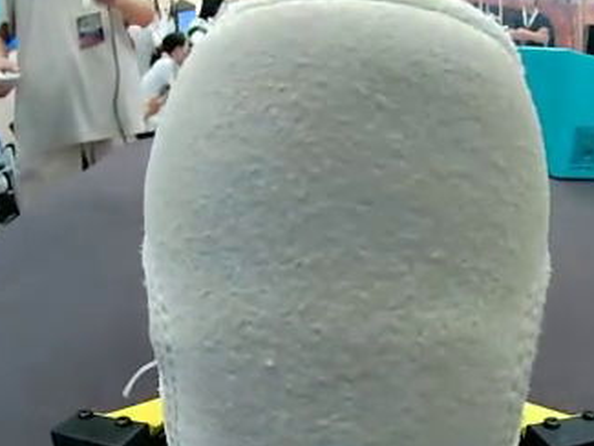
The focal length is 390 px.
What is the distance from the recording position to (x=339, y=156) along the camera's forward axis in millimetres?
50

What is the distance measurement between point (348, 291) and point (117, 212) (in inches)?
14.35

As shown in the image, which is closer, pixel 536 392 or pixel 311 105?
pixel 311 105

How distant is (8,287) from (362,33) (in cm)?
32.0

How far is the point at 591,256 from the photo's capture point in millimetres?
203

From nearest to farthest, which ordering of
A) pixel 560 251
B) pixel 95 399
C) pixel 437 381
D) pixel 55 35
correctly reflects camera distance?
pixel 437 381 → pixel 95 399 → pixel 560 251 → pixel 55 35

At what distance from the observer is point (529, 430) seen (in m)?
0.07

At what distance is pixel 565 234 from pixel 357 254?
263 millimetres

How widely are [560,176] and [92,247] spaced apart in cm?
45.7

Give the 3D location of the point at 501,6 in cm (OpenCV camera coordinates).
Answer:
(304.2, -348.3, 469.3)

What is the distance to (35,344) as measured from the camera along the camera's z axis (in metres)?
0.18

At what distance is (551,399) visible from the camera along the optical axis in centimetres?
11.5

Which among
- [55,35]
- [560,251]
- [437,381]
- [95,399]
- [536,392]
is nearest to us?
[437,381]

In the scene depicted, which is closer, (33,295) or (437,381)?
(437,381)

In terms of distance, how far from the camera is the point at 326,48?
0.165 feet

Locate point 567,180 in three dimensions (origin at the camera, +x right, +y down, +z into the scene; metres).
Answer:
(0.287, -0.053, 0.338)

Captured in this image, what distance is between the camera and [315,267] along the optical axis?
50 millimetres

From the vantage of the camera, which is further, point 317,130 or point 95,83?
point 95,83

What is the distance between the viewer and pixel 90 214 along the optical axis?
37.0cm

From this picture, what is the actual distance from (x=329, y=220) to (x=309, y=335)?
1.6 cm

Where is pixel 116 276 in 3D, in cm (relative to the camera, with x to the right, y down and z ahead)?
(-12.5, 3.4, 24.3)

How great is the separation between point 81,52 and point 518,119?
108.1cm

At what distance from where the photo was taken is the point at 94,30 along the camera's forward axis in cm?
84.5
